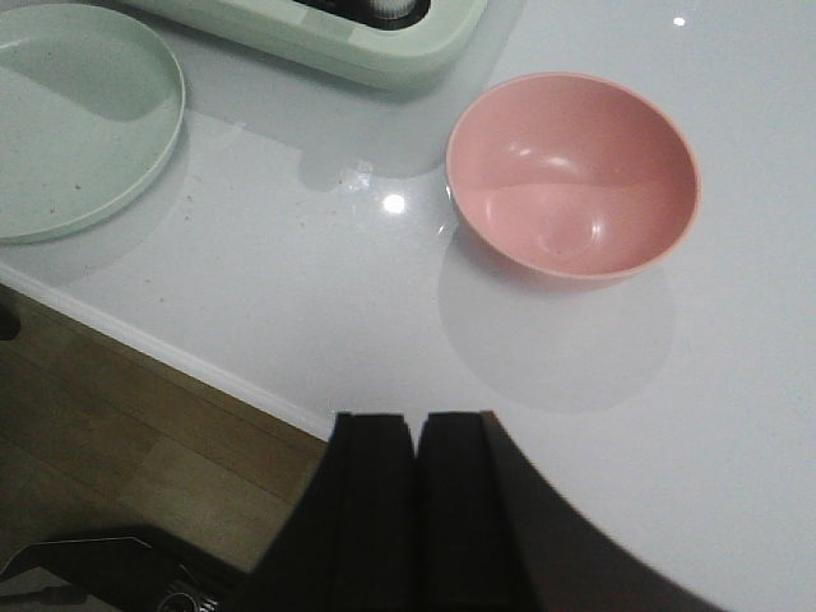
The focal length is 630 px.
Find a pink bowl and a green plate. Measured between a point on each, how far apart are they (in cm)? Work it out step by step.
Pink bowl: pixel (574, 177), depth ≈ 38.1 cm
Green plate: pixel (92, 86), depth ≈ 41.7 cm
Offset across the image ≈ 31.5 cm
Depth offset = 41.7 - 38.1 = 3.6 cm
Total distance = √(offset across the image² + depth offset²) = √(31.5² + 3.6²) = 31.7 cm
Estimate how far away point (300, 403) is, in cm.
33.3
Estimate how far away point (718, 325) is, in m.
0.36
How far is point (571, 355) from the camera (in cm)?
35.1
